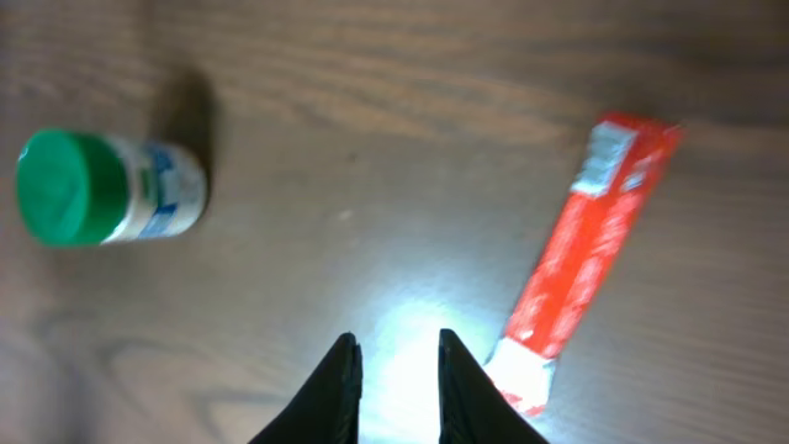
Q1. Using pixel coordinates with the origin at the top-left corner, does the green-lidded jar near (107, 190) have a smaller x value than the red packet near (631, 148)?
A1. Yes

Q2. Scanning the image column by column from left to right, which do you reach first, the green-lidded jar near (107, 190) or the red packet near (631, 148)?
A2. The green-lidded jar

